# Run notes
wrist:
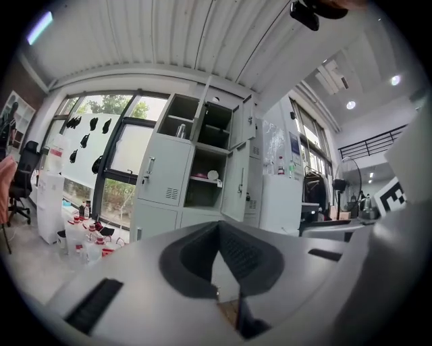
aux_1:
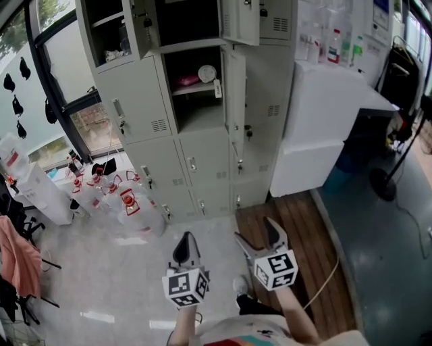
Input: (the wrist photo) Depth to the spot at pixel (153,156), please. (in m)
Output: Roughly 0.590 m
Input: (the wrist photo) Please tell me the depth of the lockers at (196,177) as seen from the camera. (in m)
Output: Roughly 0.744 m
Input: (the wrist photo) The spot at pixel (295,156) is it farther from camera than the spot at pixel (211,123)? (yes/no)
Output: Yes
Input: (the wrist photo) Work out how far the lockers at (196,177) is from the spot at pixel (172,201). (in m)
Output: Roughly 0.254 m
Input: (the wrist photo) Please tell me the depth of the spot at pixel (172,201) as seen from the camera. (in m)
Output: Roughly 0.581 m
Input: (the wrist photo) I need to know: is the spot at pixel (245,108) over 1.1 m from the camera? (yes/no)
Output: No
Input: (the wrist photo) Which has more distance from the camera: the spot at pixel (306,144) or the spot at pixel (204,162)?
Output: The spot at pixel (306,144)
